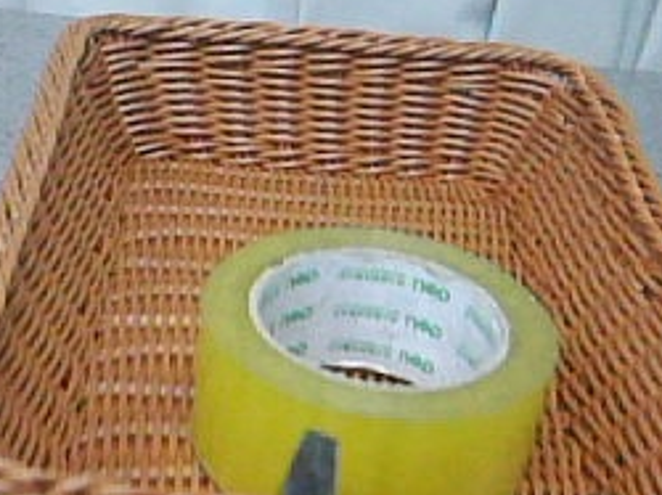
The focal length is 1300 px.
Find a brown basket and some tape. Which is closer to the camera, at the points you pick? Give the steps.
Brown basket: pixel (181, 144), depth ≈ 59.3 cm
Tape: pixel (393, 342), depth ≈ 44.2 cm
Comparison: 44.2 < 59.3
Answer: tape
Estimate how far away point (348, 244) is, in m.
0.434
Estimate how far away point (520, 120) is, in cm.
58.9
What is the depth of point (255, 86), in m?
0.588
